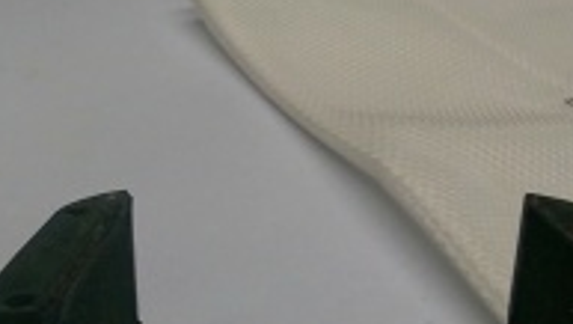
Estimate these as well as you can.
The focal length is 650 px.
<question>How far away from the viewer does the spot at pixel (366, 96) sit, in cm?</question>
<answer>29.6 centimeters</answer>
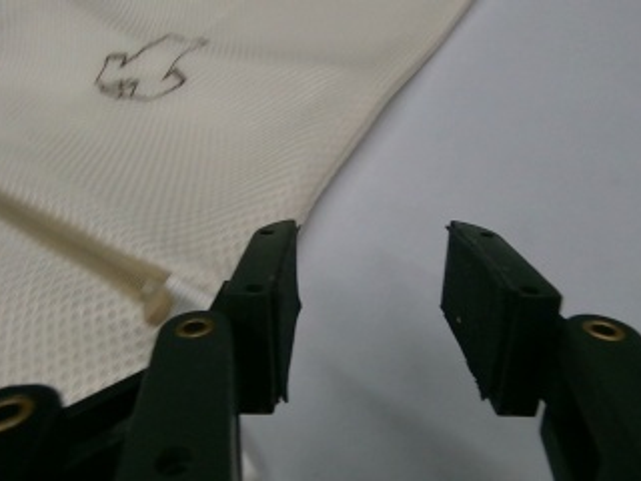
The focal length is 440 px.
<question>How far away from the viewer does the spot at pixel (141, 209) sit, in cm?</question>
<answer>18.1 centimeters</answer>
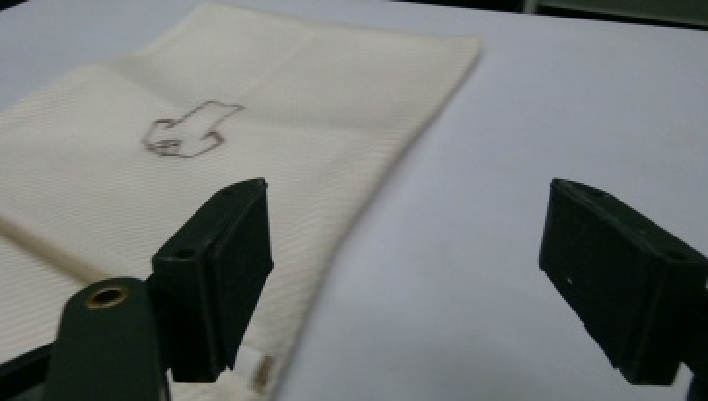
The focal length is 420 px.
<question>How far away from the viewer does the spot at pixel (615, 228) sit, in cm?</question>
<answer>7.5 centimeters</answer>
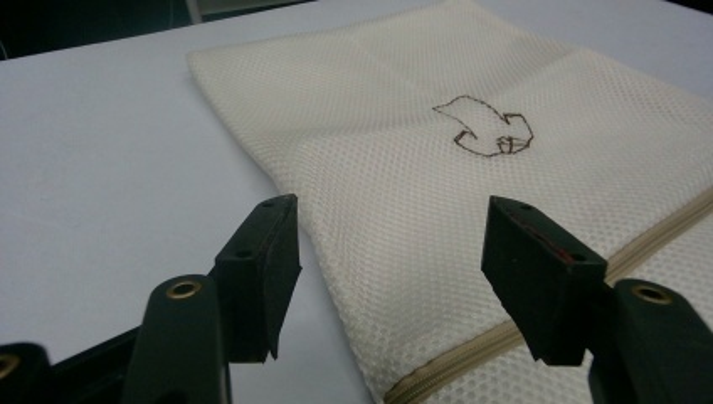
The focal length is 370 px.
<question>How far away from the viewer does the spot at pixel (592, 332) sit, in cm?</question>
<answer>7.0 centimeters</answer>
